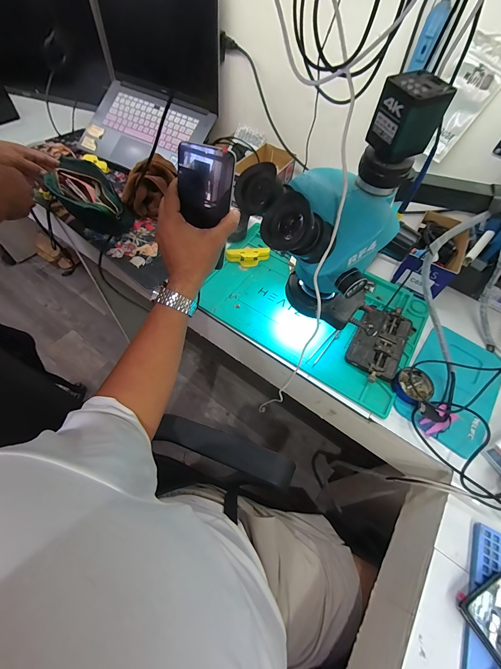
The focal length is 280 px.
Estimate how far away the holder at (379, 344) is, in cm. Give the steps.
Opposite edges: (398, 309), (369, 380)
True size across the line of sight: about 14.4 cm
Size in the image = sqrt((398 - 369)^2 + (380 - 309)^2) = 77 px
Distance = focal length * true size / size in the image = 280 * 14.4 / 77 = 52.4 cm
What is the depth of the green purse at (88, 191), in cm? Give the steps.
Opposite edges: (59, 161), (128, 231)
True size across the line of sight: about 21.8 cm
Size in the image = sqrt((128 - 59)^2 + (231 - 161)^2) = 98 px
Distance = focal length * true size / size in the image = 280 * 21.8 / 98 = 62.3 cm
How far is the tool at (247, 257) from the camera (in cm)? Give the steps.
Opposite edges: (225, 257), (269, 257)
True size across the line of sight: about 9.7 cm
Size in the image = 269 - 225 = 44 px
Distance = focal length * true size / size in the image = 280 * 9.7 / 44 = 61.7 cm
